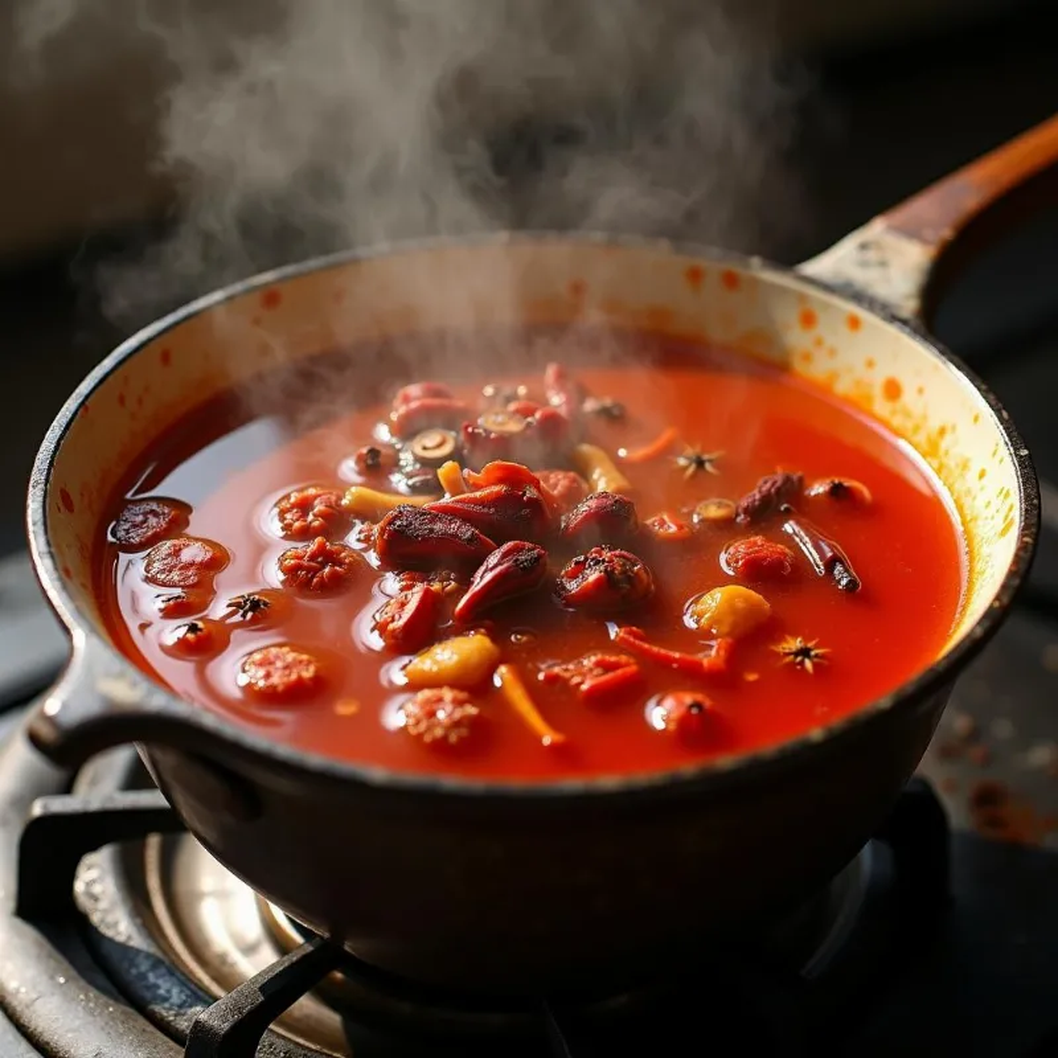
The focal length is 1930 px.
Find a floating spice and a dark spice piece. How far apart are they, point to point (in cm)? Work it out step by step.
Floating spice: pixel (823, 553), depth ≈ 48.5 cm
Dark spice piece: pixel (429, 540), depth ≈ 46.7 cm
Difference in the image plane ≈ 9.8 cm
Depth difference = 48.5 − 46.7 = 1.8 cm
Total distance = √(difference in the image plane² + depth difference²) = √(9.8² + 1.8²) = 10.0 cm
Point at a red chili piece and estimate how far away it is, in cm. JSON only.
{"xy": [677, 656], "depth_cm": 44.9}
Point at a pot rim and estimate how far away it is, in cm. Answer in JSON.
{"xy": [558, 787], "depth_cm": 36.6}
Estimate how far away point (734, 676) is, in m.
0.448
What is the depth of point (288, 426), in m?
0.540
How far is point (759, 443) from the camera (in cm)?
53.8
